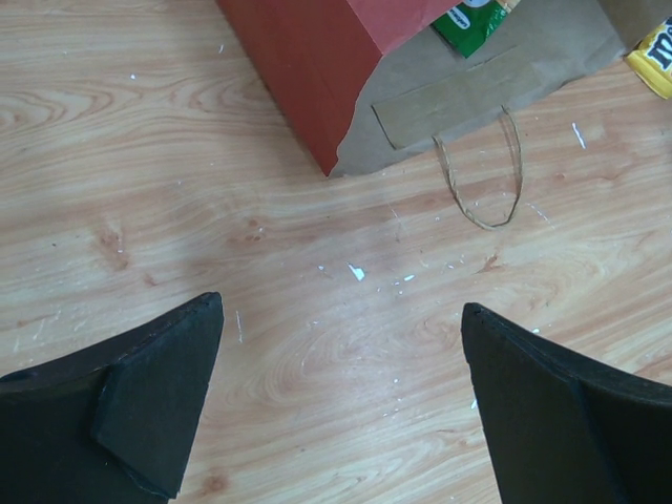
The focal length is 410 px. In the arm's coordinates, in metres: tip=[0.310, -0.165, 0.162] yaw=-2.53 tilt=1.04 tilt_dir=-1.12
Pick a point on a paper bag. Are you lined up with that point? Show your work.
Paper bag: pixel (364, 81)
Where the gripper would land if lowered straight down: (287, 310)
Offset right in the picture ≈ 0.008 m
Offset up in the picture ≈ 0.092 m
Picture right, in the arm's axes = (cos(yaw), sin(yaw)) = (cos(-2.53), sin(-2.53)) = (-0.819, -0.574)
Picture up, in the arm's axes = (-sin(yaw), cos(yaw)) = (0.574, -0.819)
Move = offset right × picture right + offset up × picture up = 0.008 × (-0.819, -0.574) + 0.092 × (0.574, -0.819) = (0.046, -0.080) m
Goal = tip + move = (0.310, -0.165) + (0.046, -0.080) = (0.356, -0.245) m
Distance to move = √(0.046² + (-0.080)²) = 0.092 m
Lined up (within 0.02 m)? 0.092 ≥ 0.02, so no
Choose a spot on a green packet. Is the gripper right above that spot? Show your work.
Green packet: pixel (467, 25)
Where the gripper would land if lowered straight down: (287, 310)
Offset right in the picture ≈ 0.136 m
Offset up in the picture ≈ 0.239 m
Picture right, in the arm's axes = (cos(yaw), sin(yaw)) = (cos(-2.53), sin(-2.53)) = (-0.819, -0.574)
Picture up, in the arm's axes = (-sin(yaw), cos(yaw)) = (0.574, -0.819)
Move = offset right × picture right + offset up × picture up = 0.136 × (-0.819, -0.574) + 0.239 × (0.574, -0.819) = (0.026, -0.274) m
Goal = tip + move = (0.310, -0.165) + (0.026, -0.274) = (0.336, -0.439) m
Distance to move = √(0.026² + (-0.274)²) = 0.275 m
Lined up (within 0.02 m)? 0.275 ≥ 0.02, so no
